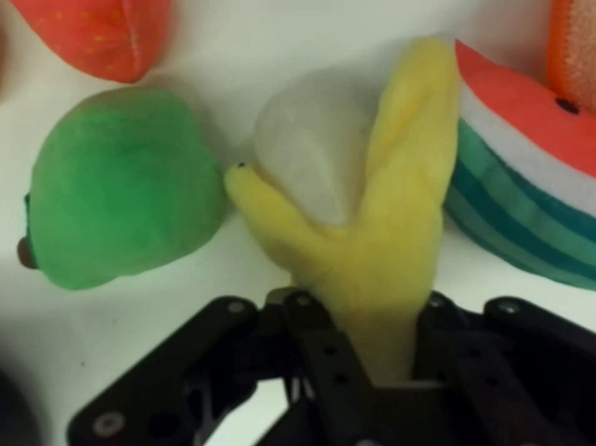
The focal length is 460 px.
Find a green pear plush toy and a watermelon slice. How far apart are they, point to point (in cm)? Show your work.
Green pear plush toy: pixel (126, 187), depth ~ 13.3 cm
Watermelon slice: pixel (555, 175), depth ~ 13.1 cm
Gap in the image plane ~ 12.4 cm
Depth gap = 13.3 - 13.1 = 0.2 cm
Distance = sqrt(gap in the image plane**2 + depth gap**2) = sqrt(12.4**2 + 0.2**2) = 12.4 cm
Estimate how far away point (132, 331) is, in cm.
20.3
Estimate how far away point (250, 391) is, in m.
0.12
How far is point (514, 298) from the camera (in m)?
0.12
